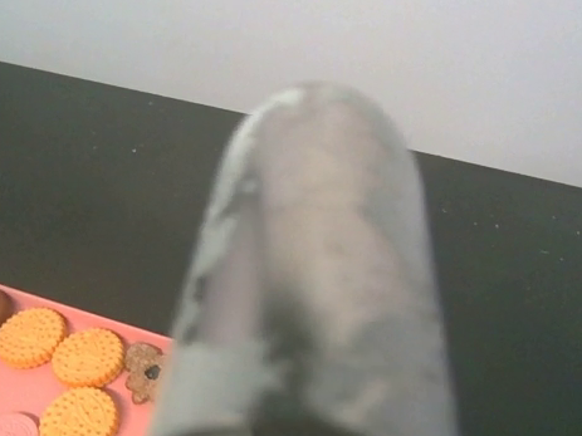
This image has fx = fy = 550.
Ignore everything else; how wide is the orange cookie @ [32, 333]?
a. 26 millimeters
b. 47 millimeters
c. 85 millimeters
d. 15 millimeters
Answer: b
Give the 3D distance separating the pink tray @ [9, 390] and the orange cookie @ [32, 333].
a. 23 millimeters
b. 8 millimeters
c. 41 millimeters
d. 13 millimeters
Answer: c
